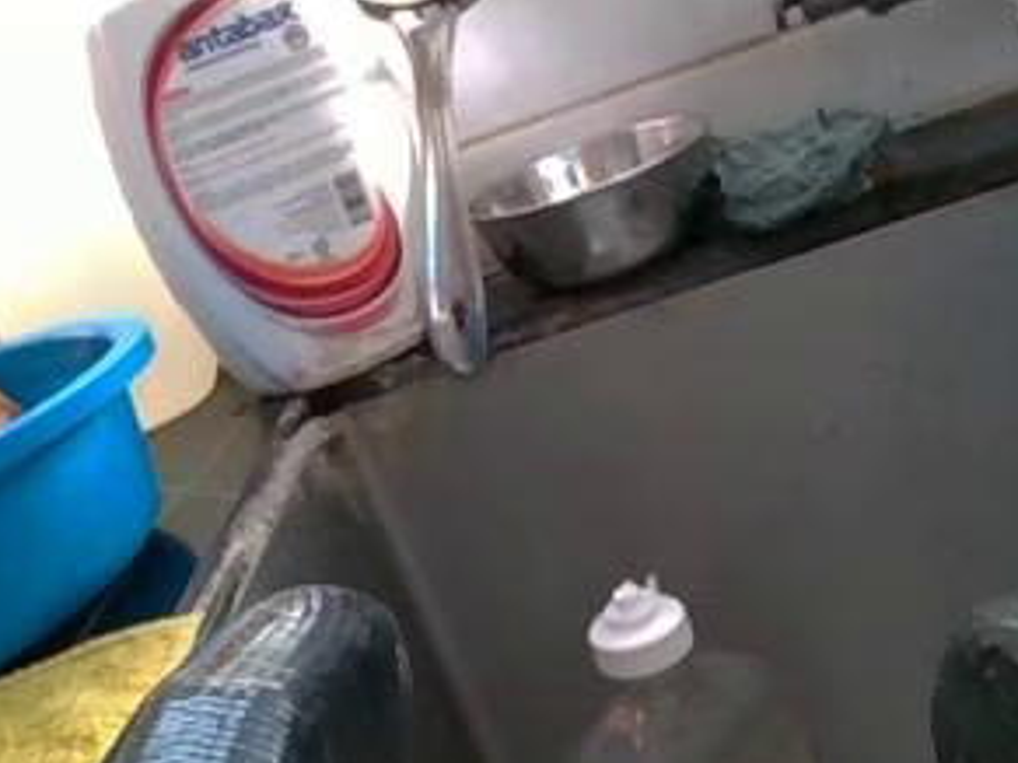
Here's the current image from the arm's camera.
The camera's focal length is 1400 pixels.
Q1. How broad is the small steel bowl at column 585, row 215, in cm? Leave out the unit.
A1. 7.4

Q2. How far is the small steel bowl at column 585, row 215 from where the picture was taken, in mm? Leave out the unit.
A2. 444

